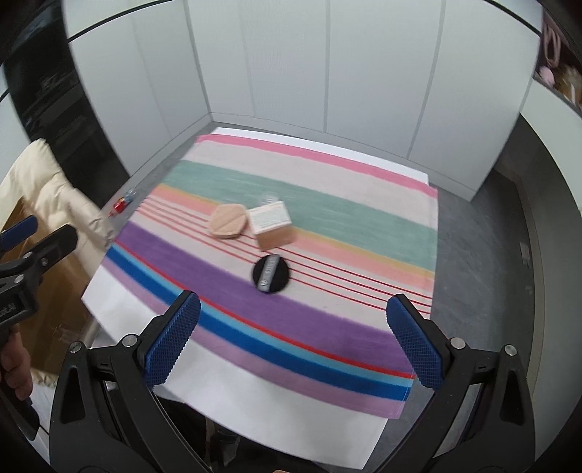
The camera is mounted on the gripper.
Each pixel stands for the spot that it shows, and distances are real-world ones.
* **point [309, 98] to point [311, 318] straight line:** 110.7 cm
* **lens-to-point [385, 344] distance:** 24.5 cm
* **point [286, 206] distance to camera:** 38.2 cm
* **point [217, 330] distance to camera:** 26.7 cm
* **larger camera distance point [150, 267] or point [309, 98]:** point [309, 98]
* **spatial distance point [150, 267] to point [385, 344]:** 37.8 cm
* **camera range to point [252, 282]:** 30.5 cm
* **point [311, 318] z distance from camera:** 27.4 cm
